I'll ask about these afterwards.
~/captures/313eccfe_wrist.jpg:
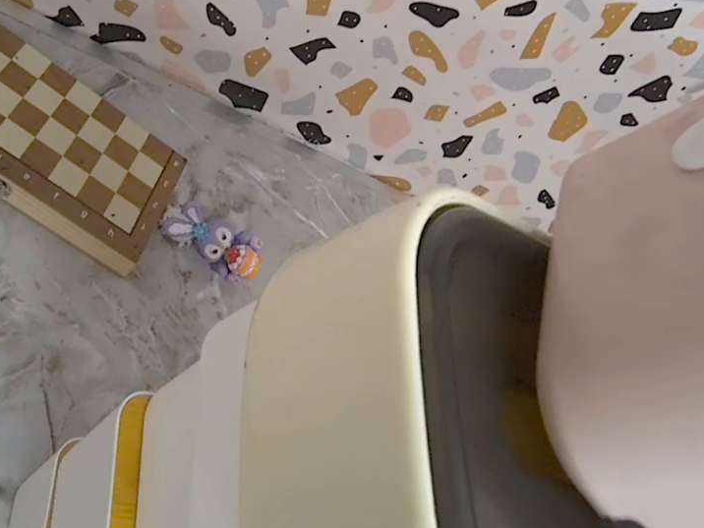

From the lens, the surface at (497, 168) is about 0.86 m away.
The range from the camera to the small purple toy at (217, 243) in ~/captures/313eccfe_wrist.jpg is 0.59 m.
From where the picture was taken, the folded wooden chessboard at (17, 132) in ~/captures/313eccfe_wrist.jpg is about 0.49 m away.
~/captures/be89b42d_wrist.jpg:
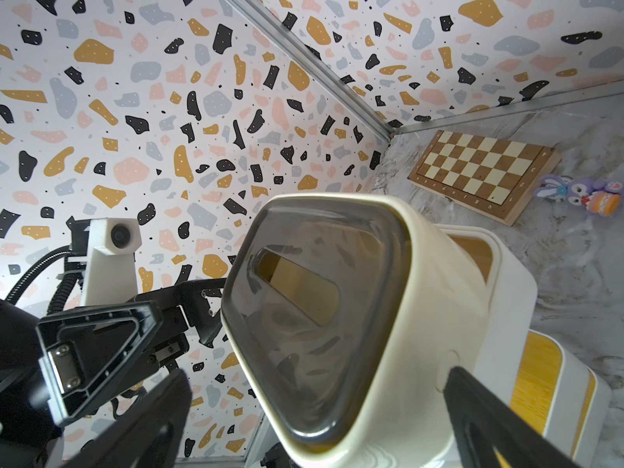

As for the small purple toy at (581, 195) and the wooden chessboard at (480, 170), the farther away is the wooden chessboard.
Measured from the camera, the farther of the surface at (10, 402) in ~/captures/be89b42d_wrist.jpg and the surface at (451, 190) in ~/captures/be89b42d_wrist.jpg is the surface at (451, 190) in ~/captures/be89b42d_wrist.jpg.
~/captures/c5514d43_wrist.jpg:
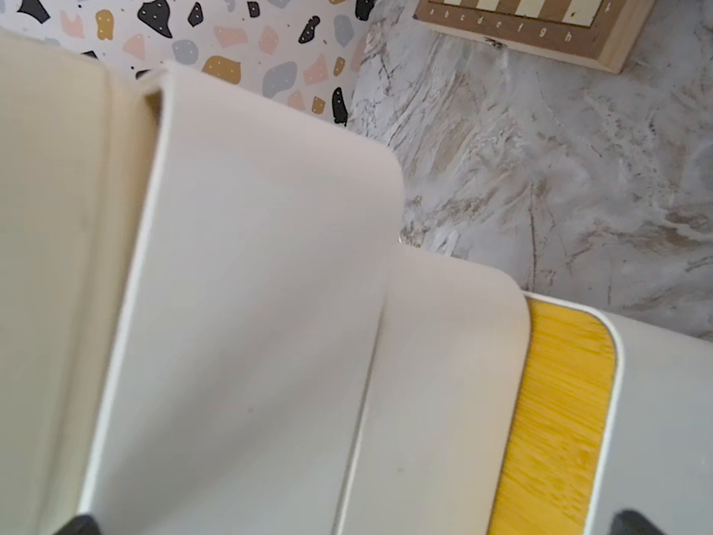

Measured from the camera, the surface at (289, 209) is 0.11 m away.
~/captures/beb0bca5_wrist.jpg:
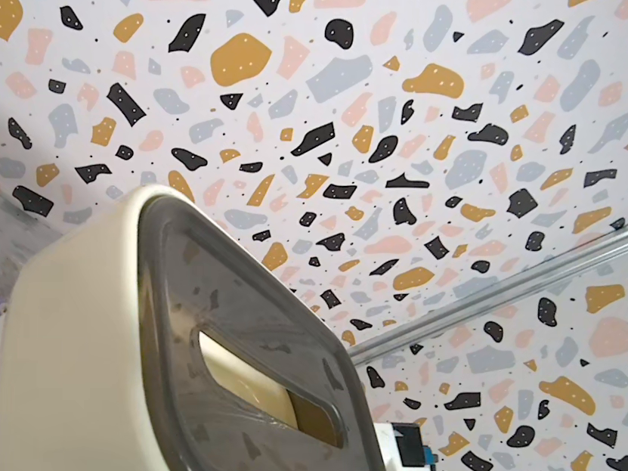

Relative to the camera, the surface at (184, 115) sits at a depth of 0.62 m.
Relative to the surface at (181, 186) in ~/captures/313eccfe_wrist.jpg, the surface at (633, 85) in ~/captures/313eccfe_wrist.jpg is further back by 0.13 m.
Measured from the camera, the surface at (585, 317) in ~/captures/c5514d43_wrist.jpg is 0.15 m away.
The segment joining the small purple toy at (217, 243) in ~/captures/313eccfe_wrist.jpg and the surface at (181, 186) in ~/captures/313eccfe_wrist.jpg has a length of 0.07 m.
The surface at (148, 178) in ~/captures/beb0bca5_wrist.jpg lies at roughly 0.66 m from the camera.
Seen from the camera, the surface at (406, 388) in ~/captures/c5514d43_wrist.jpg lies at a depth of 0.13 m.
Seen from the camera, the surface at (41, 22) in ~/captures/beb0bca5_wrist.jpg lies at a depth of 0.49 m.
